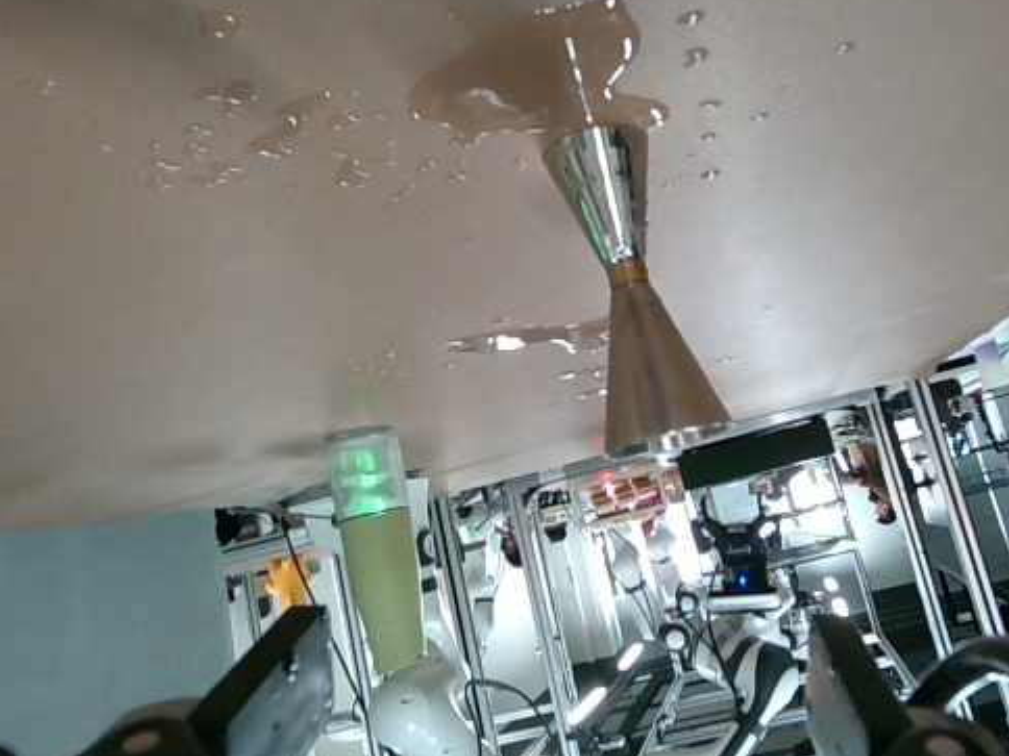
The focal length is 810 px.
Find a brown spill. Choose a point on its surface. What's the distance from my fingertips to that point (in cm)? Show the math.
Where the fingertips would meet: pixel (570, 651), depth ≈ 16.4 cm
Brown spill: pixel (543, 76), depth ≈ 25.5 cm
Forward = object depth − fingertip depth = 25.5 − 16.4 = 9.1 cm
Right of the fingertips ≈ -1.4 cm
Down from the fingertips ≈ -14.8 cm
Straight-line distance = √(forward² + right² + down²) = √(9.1² + (-1.4)² + (-14.8)²) = 17.4 cm
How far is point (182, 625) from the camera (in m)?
1.832
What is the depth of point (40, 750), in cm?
141.8
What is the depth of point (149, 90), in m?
0.215
